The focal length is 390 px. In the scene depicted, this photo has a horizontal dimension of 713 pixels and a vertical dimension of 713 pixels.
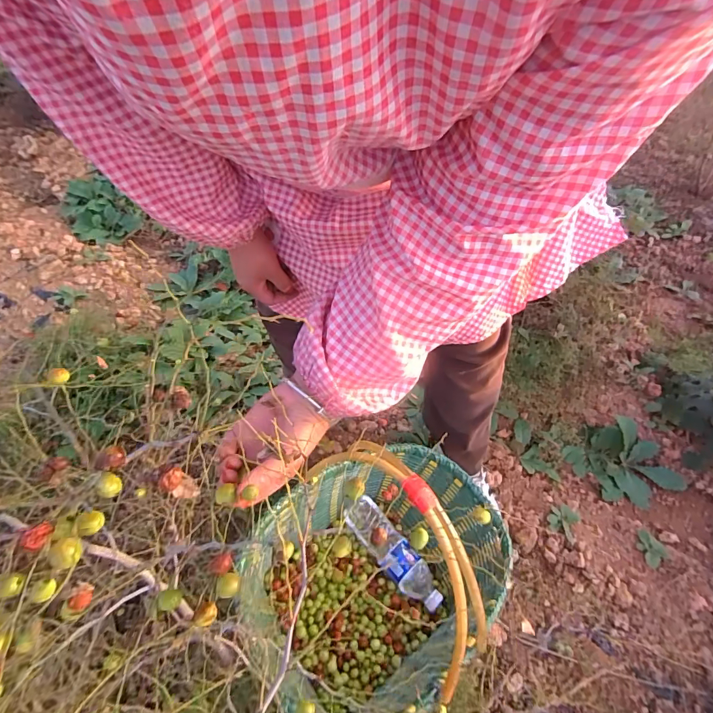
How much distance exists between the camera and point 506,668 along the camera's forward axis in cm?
72.6

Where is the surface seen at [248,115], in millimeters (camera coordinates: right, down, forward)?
(-46, -105, 170)

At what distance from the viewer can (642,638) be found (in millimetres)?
749

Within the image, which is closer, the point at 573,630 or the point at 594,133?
the point at 594,133

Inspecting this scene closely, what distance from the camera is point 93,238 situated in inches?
59.29

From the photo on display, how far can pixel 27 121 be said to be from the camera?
6.454ft

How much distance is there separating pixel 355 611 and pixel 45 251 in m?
1.56

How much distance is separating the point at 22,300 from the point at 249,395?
0.86m

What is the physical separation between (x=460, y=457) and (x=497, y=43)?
2.533 feet

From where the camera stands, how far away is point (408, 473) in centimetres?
49.0

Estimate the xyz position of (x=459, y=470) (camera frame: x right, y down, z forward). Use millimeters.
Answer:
(200, 217, 757)

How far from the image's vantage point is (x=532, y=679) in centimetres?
71.5

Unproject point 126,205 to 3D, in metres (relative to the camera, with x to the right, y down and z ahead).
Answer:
(-0.887, -0.590, 1.554)

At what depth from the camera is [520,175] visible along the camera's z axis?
8.64 inches

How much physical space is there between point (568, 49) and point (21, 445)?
120.3 cm

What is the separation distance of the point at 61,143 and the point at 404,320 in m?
2.38

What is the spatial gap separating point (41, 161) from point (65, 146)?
5.05 inches

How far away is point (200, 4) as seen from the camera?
0.12 meters

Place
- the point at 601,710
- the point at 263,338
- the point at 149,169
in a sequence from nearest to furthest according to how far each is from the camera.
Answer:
1. the point at 149,169
2. the point at 601,710
3. the point at 263,338

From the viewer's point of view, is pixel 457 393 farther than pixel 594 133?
Yes

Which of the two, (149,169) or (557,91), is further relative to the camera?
(149,169)

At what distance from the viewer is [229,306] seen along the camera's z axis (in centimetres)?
125.5

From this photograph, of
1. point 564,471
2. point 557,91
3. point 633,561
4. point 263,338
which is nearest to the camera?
point 557,91
